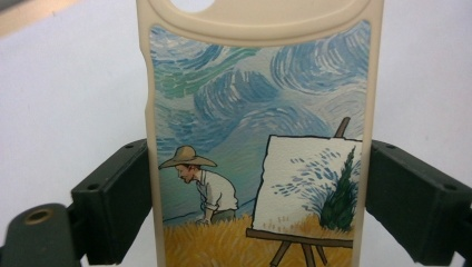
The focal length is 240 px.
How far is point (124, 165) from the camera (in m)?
0.070
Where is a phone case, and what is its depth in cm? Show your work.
Position in the image: (263, 65)
Edge pixels: (148, 133), (371, 133)
Span in pixels = 371 - 148 = 223 px
True span ≈ 7.2 cm
Depth = focal length · true span / span in pixels = 240 · 7.2 / 223 = 7.7 cm
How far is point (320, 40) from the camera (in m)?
0.070
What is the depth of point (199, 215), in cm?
8.1
